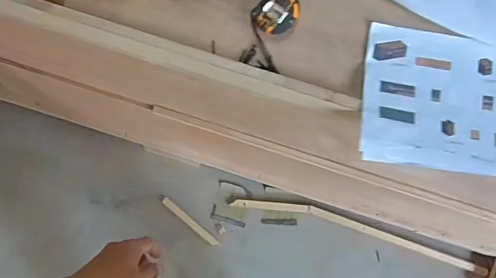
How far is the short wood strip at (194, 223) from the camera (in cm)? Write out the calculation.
Edges: (161, 196), (218, 245)
True span ≈ 23.7 cm
Span in pixels = √((218 − 161)² + (245 − 196)²) = 75 px
Focal length ≈ 440 px
Depth = focal length × true span ÷ span in pixels = 440 × 23.7 ÷ 75 = 139.0 cm
